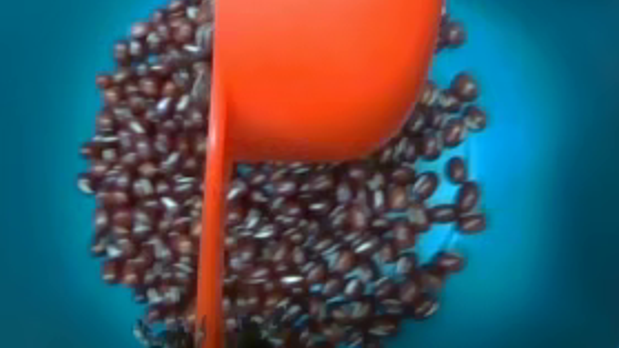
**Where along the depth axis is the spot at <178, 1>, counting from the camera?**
0.216 m.

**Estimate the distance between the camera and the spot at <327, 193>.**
0.196 m.

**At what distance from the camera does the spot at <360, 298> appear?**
0.195 m.

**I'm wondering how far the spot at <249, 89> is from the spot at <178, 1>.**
0.131 m.

